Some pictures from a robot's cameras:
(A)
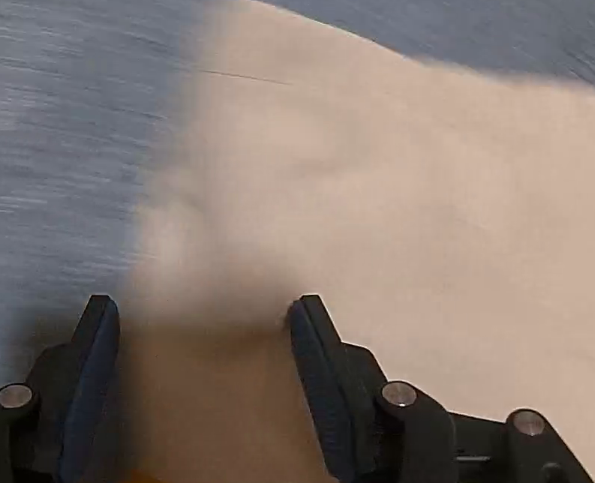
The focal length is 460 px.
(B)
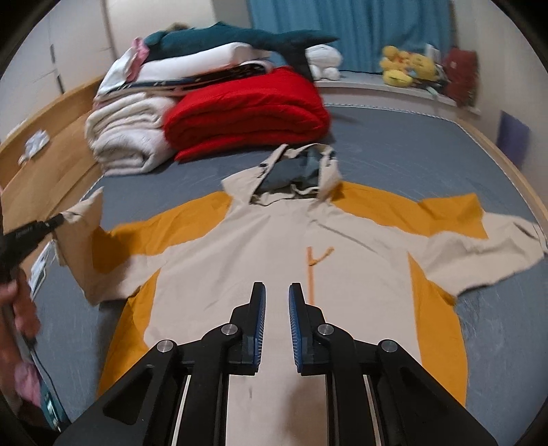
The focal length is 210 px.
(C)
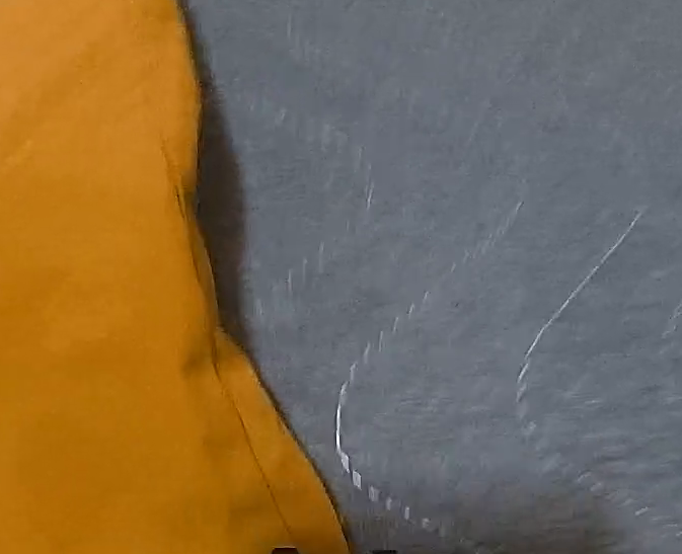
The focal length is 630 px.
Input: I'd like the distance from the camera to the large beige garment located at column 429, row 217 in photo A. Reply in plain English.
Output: Relative to the camera, the large beige garment located at column 429, row 217 in photo A sits at a depth of 6.5 inches.
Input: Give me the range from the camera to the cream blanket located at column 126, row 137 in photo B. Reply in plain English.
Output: The distance from the camera to the cream blanket located at column 126, row 137 in photo B is 25.7 inches.
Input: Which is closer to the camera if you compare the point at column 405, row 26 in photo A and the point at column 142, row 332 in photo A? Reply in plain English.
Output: For the point at column 405, row 26 in photo A versus the point at column 142, row 332 in photo A, closer to the camera is the point at column 142, row 332 in photo A.
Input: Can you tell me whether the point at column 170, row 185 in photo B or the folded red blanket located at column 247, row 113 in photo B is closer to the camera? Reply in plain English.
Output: Of the point at column 170, row 185 in photo B and the folded red blanket located at column 247, row 113 in photo B, the lower depth value goes to the folded red blanket located at column 247, row 113 in photo B.
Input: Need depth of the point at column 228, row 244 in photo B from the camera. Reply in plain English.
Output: The camera is separated from the point at column 228, row 244 in photo B by 15.5 inches.
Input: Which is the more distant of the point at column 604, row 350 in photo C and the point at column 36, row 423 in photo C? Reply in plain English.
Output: Between the point at column 604, row 350 in photo C and the point at column 36, row 423 in photo C, the greater distance from the camera belongs to the point at column 604, row 350 in photo C.
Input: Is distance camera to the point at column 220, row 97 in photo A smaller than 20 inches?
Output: yes
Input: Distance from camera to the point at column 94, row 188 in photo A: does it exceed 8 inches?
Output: no
